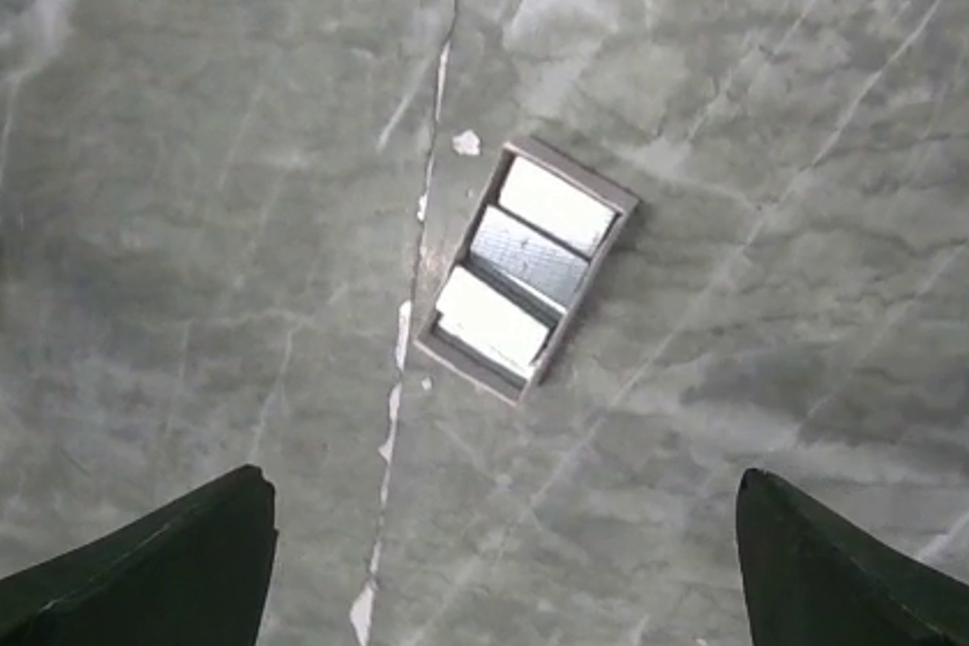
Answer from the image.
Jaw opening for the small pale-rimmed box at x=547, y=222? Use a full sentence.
Edge to edge, the small pale-rimmed box at x=547, y=222 spans 30 mm.
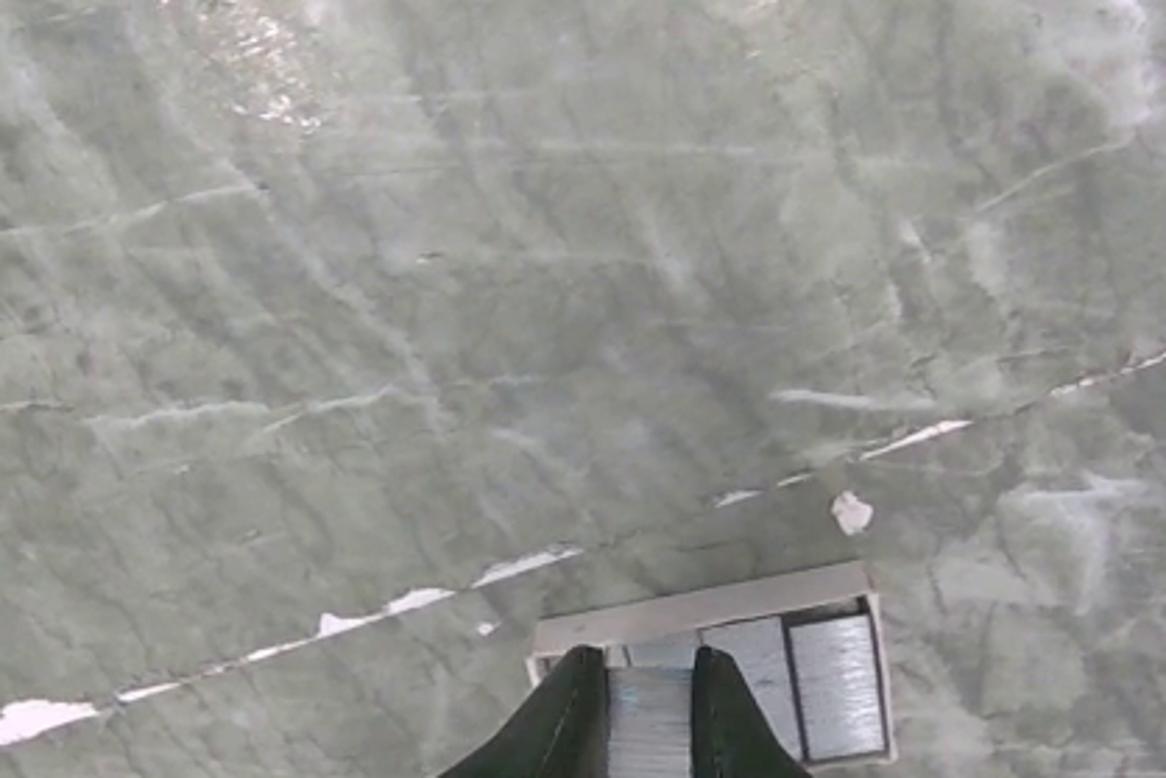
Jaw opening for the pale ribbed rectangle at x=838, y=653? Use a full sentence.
Edge to edge, the pale ribbed rectangle at x=838, y=653 spans 12 mm.
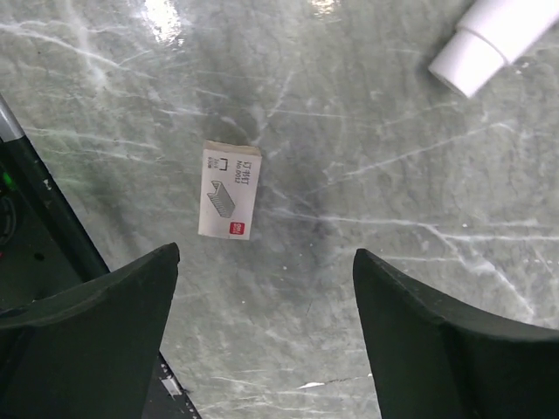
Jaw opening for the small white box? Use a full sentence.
Edge to edge, the small white box spans 30 mm.
